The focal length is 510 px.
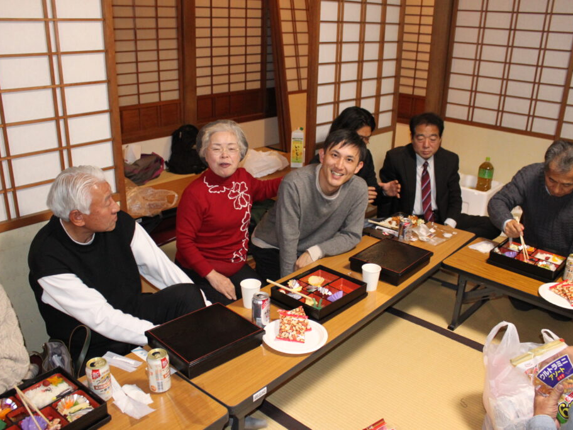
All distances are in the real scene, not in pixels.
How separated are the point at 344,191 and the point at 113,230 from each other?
50.8 inches

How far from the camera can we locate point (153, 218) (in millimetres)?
4097

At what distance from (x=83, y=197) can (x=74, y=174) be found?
119mm

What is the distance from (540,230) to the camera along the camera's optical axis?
3.24 m

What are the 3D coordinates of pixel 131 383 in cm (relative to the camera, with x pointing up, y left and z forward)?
(-58, 53, 175)

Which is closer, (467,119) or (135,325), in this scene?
(135,325)

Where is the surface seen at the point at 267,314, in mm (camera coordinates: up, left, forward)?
(-406, 77, 2086)

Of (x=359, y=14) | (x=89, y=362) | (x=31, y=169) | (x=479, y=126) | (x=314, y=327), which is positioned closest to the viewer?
(x=89, y=362)

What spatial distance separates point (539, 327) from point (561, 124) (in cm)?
248

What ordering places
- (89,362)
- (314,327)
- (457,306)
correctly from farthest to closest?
(457,306) > (314,327) > (89,362)

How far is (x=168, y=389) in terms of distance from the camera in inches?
67.6

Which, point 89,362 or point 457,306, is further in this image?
point 457,306

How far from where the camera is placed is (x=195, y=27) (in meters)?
5.26

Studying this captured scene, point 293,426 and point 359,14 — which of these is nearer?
point 293,426

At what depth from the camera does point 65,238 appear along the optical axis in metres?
2.13

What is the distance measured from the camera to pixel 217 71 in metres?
5.79

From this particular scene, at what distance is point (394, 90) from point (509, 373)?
134 inches

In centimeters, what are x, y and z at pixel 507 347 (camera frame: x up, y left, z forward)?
(-56, -94, 216)

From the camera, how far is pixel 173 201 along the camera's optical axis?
429 cm

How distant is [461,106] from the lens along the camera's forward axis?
18.2ft

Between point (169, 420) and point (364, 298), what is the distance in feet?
3.68

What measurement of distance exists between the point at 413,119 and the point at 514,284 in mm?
1490

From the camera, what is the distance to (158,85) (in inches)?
203
